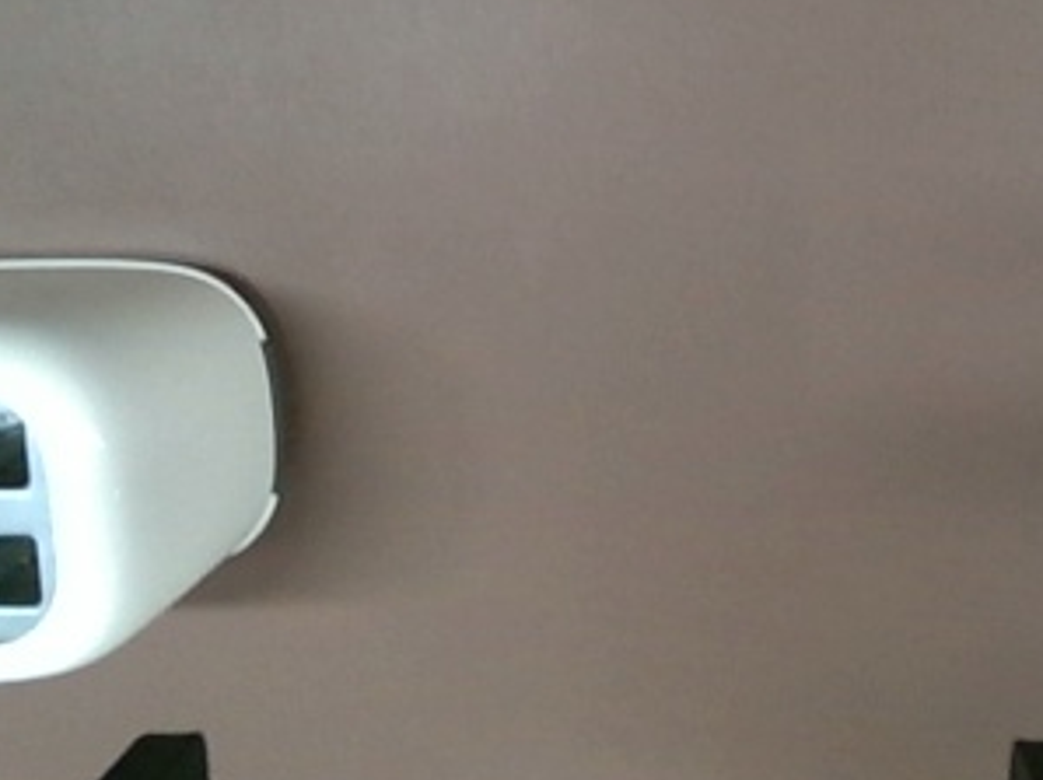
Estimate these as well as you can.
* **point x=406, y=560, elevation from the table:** 0.000m
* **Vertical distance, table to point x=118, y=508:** 0.146m
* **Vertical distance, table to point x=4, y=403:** 0.157m
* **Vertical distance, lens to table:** 0.577m
